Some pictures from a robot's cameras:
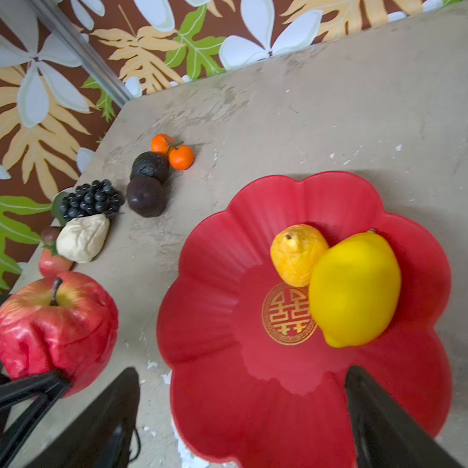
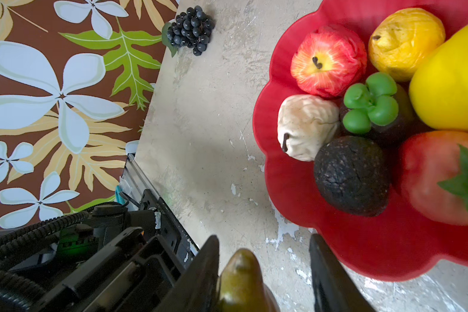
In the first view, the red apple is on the left.
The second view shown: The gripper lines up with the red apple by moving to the right.
